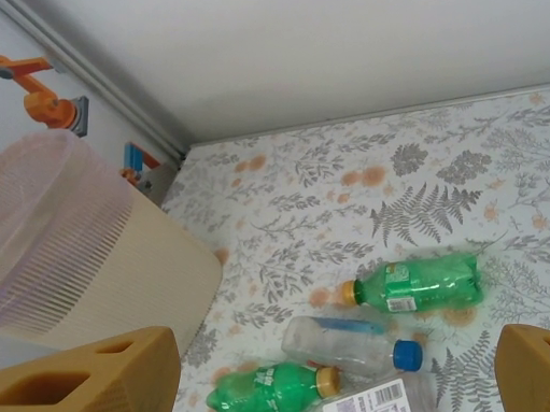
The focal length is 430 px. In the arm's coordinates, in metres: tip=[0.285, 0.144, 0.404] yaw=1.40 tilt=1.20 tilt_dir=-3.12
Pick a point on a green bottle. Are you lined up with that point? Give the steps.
Green bottle: at (270, 394)
Going straight down, the gripper lands: below the image
Gap right in the image ~ -0.245 m
Gap up in the image ~ 0.096 m
Image right, in the arm's axes = (cos(yaw), sin(yaw)) = (cos(1.40), sin(1.40)) = (0.170, 0.985)
Image up, in the arm's axes = (-sin(yaw), cos(yaw)) = (-0.985, 0.170)
Move = gap right * image right + gap up * image up = -0.245 * (0.170, 0.985) + 0.096 * (-0.985, 0.170) = (-0.136, -0.225) m
New position = tip + move = (0.285, 0.144) + (-0.136, -0.225) = (0.149, -0.081) m
Distance to move = sqrt((-0.136)**2 + (-0.225)**2) = 0.263 m
Lined up (within 0.02 m)? 0.263 >= 0.02, so no
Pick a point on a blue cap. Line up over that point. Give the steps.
Blue cap: at (406, 350)
Going straight down, the gripper lands: below the image
Gap right in the image ~ -0.090 m
Gap up in the image ~ 0.124 m
Image right, in the arm's axes = (cos(yaw), sin(yaw)) = (cos(1.40), sin(1.40)) = (0.170, 0.985)
Image up, in the arm's axes = (-sin(yaw), cos(yaw)) = (-0.985, 0.170)
Move = gap right * image right + gap up * image up = -0.090 * (0.170, 0.985) + 0.124 * (-0.985, 0.170) = (-0.137, -0.068) m
New position = tip + move = (0.285, 0.144) + (-0.137, -0.068) = (0.148, 0.076) m
Distance to move = sqrt((-0.137)**2 + (-0.068)**2) = 0.153 m
Lined up before the move (within 0.02 m)? 0.153 >= 0.02, so no
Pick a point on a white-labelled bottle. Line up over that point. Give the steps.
White-labelled bottle: at (353, 345)
Going straight down, the gripper lands: below the image
Gap right in the image ~ -0.148 m
Gap up in the image ~ 0.137 m
Image right, in the arm's axes = (cos(yaw), sin(yaw)) = (cos(1.40), sin(1.40)) = (0.170, 0.985)
Image up, in the arm's axes = (-sin(yaw), cos(yaw)) = (-0.985, 0.170)
Move = gap right * image right + gap up * image up = -0.148 * (0.170, 0.985) + 0.137 * (-0.985, 0.170) = (-0.160, -0.122) m
New position = tip + move = (0.285, 0.144) + (-0.160, -0.122) = (0.125, 0.022) m
Distance to move = sqrt((-0.160)**2 + (-0.122)**2) = 0.201 m
Lined up before the move (within 0.02 m)? 0.201 >= 0.02, so no
